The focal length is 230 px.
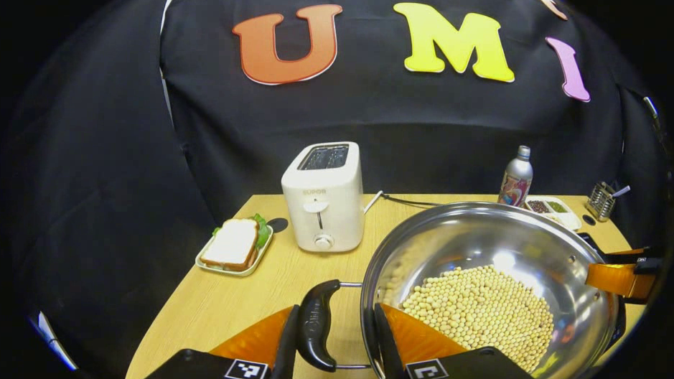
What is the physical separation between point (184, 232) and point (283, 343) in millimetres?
694

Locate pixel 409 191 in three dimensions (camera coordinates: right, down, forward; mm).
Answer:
(217, 4, 664)

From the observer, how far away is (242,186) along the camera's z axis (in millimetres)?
679

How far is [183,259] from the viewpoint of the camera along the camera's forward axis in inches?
23.24

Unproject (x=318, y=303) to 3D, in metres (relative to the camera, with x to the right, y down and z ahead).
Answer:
(-0.013, 0.082, 0.130)

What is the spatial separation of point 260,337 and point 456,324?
17.2 centimetres

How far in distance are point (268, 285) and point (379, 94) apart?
0.556 metres

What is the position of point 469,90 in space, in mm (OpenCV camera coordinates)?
(362, -325, 510)

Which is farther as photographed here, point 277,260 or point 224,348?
point 277,260

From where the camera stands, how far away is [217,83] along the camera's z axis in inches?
20.81

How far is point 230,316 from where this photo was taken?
0.886 ft

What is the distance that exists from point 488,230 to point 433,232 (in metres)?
0.072

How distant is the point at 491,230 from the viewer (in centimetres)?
21.0

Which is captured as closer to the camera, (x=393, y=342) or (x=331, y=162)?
(x=393, y=342)

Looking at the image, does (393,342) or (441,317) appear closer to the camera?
(393,342)

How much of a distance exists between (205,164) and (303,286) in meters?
0.552

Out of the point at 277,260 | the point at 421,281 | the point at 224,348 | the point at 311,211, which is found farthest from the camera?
the point at 277,260

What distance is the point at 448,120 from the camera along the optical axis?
558mm

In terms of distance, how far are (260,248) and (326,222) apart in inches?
6.02

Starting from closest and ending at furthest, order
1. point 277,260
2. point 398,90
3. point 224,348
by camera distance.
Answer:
point 224,348 < point 277,260 < point 398,90

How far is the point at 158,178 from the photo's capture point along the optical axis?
0.527 m

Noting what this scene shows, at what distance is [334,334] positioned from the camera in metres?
0.241

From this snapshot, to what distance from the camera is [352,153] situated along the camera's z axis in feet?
1.386
